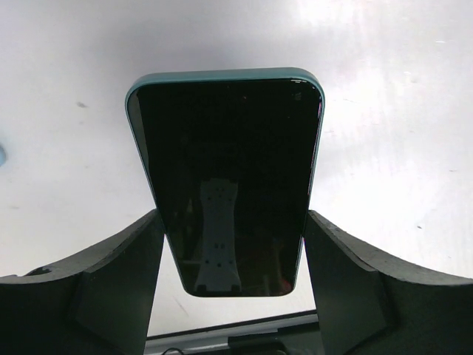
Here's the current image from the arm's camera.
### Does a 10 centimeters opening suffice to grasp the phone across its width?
Yes.

